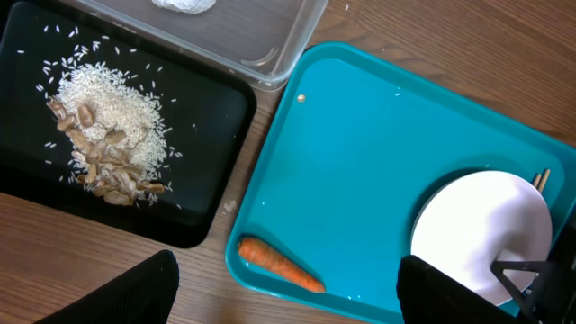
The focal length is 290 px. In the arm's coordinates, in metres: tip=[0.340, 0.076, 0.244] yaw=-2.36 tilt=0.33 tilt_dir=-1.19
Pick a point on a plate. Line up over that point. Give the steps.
Plate: at (482, 223)
Going straight down, the gripper lands at: (261, 161)
Offset right in the image ~ 0.289 m
Offset up in the image ~ -0.087 m
Image right, in the arm's axes = (cos(yaw), sin(yaw)) = (cos(-2.36), sin(-2.36)) = (-0.710, -0.704)
Image up, in the arm's axes = (-sin(yaw), cos(yaw)) = (0.704, -0.710)
Move = offset right * image right + offset up * image up = 0.289 * (-0.710, -0.704) + (-0.087) * (0.704, -0.710) = (-0.266, -0.142) m
Target = tip + move = (0.340, 0.076) + (-0.266, -0.142) = (0.074, -0.066) m
Length of the move = sqrt((-0.266)**2 + (-0.142)**2) = 0.302 m
Lined up to begin with (within 0.02 m)? 0.302 >= 0.02, so no
